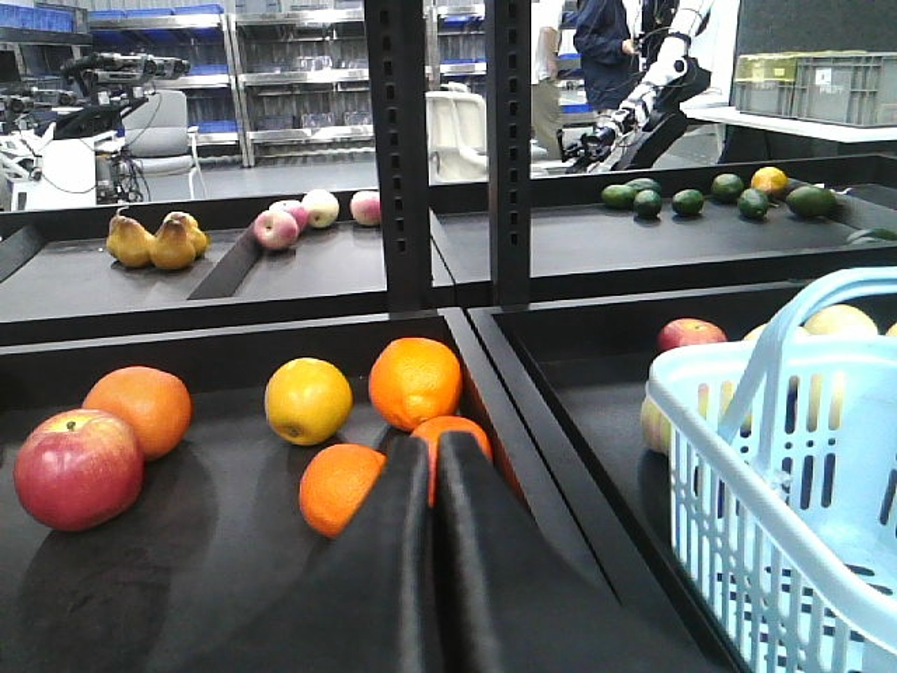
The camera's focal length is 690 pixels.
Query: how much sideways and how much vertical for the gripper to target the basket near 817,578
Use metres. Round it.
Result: right: 0.16, then down: 0.14
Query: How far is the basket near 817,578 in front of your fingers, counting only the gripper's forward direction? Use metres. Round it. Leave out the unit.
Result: 0.13
